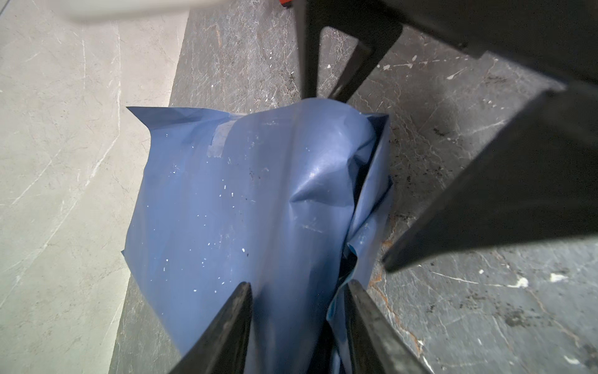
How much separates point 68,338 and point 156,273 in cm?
31.2

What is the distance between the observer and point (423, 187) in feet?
0.446

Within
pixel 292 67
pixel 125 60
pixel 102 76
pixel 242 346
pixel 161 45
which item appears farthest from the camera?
pixel 161 45

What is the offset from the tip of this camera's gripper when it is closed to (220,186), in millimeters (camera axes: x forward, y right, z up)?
(49, -54, 46)

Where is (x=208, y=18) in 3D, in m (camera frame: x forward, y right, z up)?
(0.458, -0.198, 0.328)

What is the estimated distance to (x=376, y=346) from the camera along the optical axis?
0.200 ft

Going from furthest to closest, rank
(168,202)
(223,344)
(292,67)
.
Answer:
(292,67) → (168,202) → (223,344)

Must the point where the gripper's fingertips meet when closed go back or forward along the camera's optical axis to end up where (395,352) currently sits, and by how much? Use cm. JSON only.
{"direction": "back", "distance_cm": 3.7}

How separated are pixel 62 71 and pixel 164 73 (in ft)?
0.585

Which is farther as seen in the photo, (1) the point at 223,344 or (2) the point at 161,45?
(2) the point at 161,45

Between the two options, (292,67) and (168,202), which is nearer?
(168,202)

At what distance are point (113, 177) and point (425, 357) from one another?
50.3cm

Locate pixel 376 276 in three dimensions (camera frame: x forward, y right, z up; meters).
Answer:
(0.137, 0.051, -0.060)

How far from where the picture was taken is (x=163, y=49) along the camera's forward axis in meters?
0.508

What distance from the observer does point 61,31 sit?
368 millimetres

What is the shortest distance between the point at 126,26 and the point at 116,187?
0.331 m

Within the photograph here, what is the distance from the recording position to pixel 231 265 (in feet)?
0.370

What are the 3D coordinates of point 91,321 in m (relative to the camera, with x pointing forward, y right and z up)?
(0.330, -0.328, -0.210)

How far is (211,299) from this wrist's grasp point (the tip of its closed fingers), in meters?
0.054

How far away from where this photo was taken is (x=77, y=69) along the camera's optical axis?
375 millimetres

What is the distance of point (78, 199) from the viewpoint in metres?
0.346

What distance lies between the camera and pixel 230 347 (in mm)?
69

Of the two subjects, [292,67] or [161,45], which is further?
[161,45]

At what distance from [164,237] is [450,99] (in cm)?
23.2

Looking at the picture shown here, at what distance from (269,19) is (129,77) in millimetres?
339

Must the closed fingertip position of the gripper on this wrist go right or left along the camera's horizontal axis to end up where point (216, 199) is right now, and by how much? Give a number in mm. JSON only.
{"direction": "left", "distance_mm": 56}

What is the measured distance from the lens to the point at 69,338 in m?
0.310
